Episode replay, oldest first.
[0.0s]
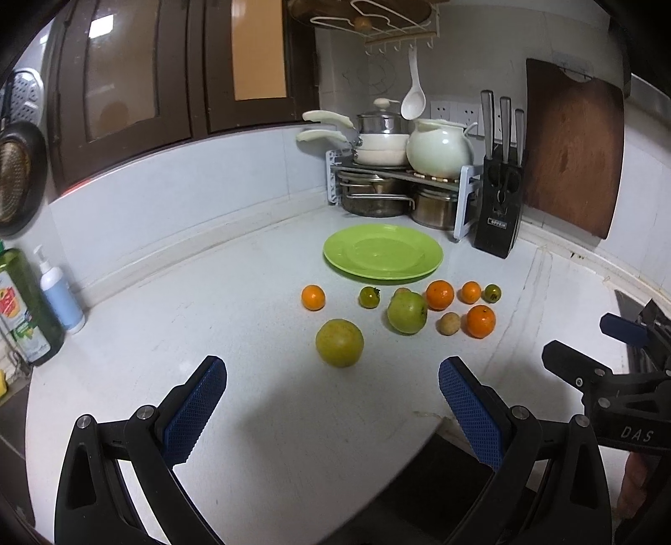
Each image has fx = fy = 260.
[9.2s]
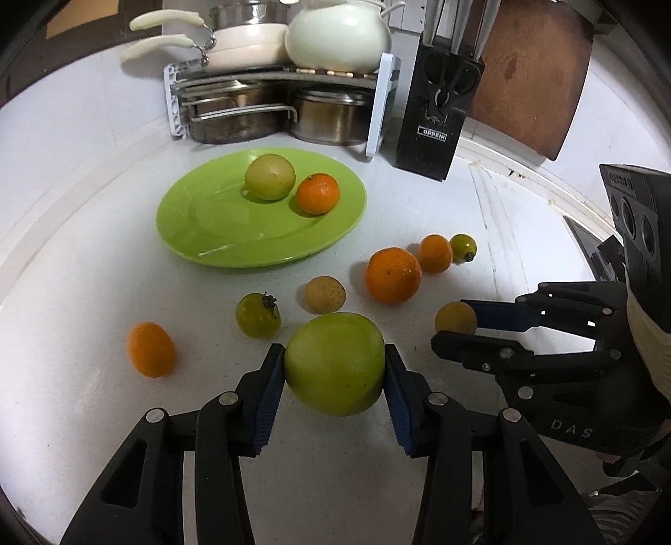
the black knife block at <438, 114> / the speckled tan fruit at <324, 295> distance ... 302 mm
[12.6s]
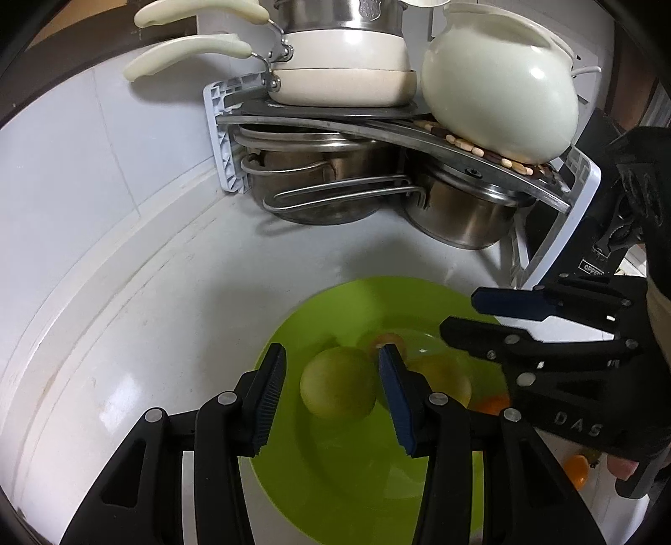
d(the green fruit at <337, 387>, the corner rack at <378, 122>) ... 216 mm
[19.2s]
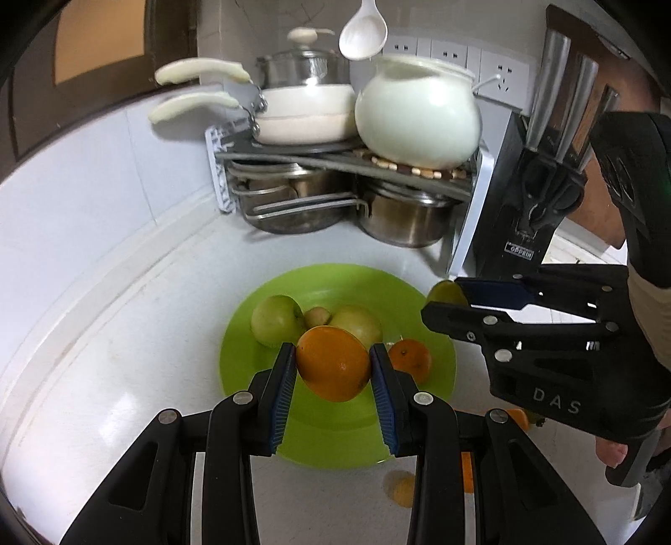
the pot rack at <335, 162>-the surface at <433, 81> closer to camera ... the surface at <433, 81>
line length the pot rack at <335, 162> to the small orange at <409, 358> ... 225 mm
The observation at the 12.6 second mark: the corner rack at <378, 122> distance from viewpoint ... 197 mm
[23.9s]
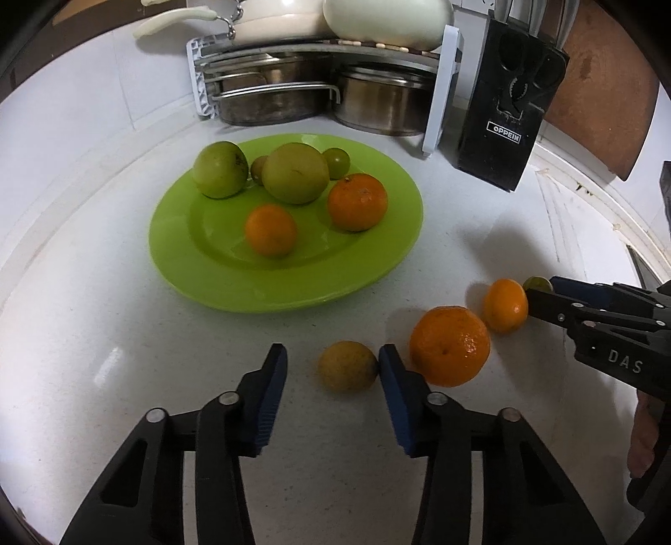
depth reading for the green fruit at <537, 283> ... 139 mm
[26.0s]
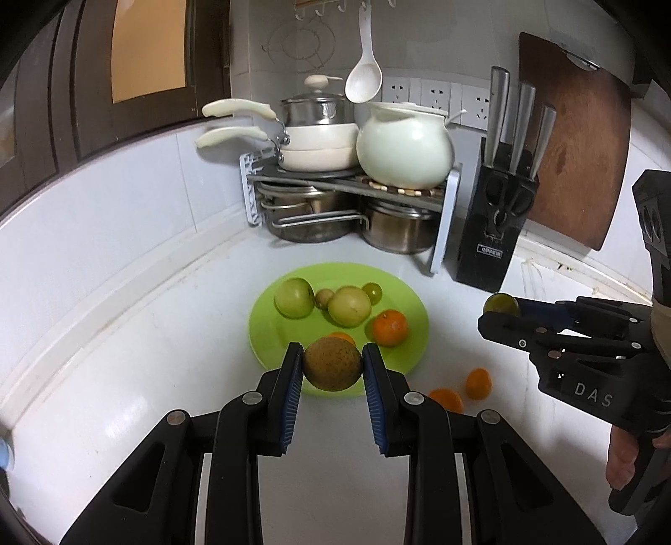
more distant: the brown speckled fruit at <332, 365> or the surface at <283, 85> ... the surface at <283, 85>
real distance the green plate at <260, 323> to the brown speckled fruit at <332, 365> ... 216 mm
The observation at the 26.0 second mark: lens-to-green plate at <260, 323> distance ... 303 mm
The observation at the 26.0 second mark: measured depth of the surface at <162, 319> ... 326 mm
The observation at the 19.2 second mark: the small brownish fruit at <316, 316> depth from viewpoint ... 238 mm
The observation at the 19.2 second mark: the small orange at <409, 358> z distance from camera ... 194 mm
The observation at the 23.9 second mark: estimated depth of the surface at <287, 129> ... 312 mm
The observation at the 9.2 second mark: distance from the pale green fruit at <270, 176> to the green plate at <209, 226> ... 75 mm
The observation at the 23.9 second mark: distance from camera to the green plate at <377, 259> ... 151 mm
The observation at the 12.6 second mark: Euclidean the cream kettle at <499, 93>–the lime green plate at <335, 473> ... 280 mm
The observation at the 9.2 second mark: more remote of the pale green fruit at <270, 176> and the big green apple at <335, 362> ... the pale green fruit
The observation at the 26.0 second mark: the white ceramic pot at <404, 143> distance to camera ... 298 mm
